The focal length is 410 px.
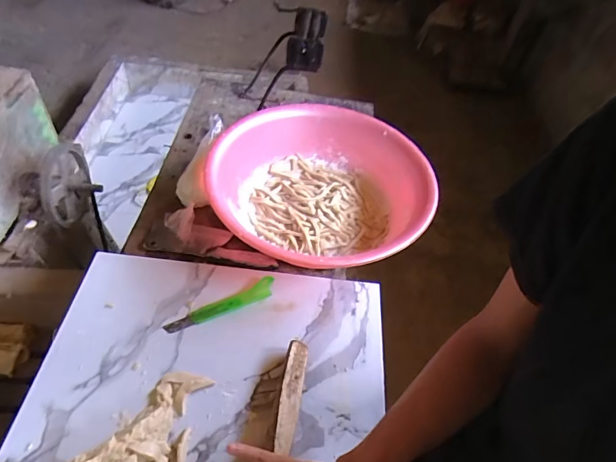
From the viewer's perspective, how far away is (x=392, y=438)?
458mm

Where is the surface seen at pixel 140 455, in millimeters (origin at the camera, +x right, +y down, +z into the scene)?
(-207, 277, 503)

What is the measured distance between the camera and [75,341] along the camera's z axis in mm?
608

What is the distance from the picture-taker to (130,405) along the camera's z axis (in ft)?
1.837

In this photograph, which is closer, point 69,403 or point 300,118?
point 69,403

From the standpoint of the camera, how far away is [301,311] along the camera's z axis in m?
0.672

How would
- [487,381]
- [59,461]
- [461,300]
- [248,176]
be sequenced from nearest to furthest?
[487,381]
[59,461]
[248,176]
[461,300]

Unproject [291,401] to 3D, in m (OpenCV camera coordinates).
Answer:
(-0.023, 0.230, 0.550)

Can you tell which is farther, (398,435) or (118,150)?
(118,150)

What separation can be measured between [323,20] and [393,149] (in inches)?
12.06

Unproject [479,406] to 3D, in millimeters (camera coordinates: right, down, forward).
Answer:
(183, 188, 436)

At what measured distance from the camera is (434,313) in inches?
68.08

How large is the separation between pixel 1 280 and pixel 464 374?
0.953m

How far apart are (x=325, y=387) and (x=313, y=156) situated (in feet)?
1.650

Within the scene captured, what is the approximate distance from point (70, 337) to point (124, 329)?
0.247 feet

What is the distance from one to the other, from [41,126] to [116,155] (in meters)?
1.089

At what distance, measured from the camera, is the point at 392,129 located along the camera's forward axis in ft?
2.706

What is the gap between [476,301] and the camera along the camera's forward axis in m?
1.738

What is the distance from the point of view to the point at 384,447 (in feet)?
1.503

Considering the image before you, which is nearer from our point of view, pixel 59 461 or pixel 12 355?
pixel 59 461

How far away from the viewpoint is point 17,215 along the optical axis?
95.1 cm

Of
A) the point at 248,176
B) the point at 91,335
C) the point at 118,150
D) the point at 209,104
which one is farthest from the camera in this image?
the point at 118,150

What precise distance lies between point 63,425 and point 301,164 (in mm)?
626
